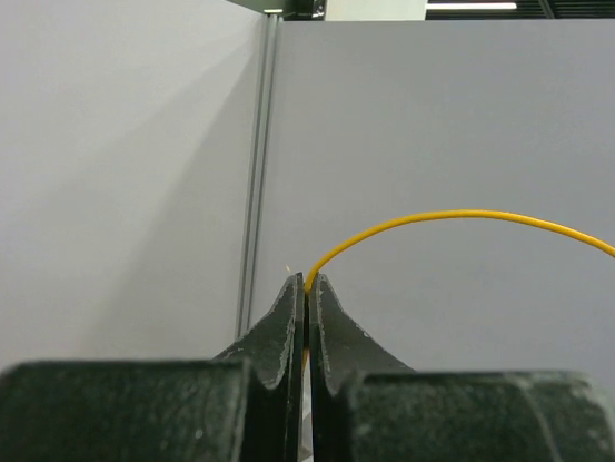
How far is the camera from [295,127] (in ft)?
3.122

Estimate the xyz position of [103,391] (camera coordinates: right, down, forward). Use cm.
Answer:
(-1.5, 1.2, 3.2)

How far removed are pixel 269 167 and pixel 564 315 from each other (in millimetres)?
658

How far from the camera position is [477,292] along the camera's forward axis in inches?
30.79

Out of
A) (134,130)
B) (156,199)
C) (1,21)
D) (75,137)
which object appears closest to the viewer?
(1,21)

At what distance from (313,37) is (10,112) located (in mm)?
570

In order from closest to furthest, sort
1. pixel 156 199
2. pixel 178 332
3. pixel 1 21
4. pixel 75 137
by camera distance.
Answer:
pixel 1 21 → pixel 75 137 → pixel 156 199 → pixel 178 332

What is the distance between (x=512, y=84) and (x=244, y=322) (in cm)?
80.0

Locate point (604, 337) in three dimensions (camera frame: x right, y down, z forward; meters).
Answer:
(0.473, 0.170, 0.680)

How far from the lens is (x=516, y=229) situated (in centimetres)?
73.2

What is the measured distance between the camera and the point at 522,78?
0.700m

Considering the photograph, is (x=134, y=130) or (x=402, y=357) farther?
(x=402, y=357)

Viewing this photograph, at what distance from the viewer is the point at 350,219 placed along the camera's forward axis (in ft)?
2.981

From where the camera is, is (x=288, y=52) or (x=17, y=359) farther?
(x=288, y=52)

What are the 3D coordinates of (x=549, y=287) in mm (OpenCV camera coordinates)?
(404, 94, 715)

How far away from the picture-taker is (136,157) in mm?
765

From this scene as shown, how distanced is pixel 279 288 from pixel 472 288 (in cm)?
44.8

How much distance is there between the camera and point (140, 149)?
2.527ft

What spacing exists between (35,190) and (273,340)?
0.684m

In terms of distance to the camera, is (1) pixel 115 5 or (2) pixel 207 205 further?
(2) pixel 207 205

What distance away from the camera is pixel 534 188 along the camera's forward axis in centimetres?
71.0

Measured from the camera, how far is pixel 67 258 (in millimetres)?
707

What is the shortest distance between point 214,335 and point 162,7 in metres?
0.707
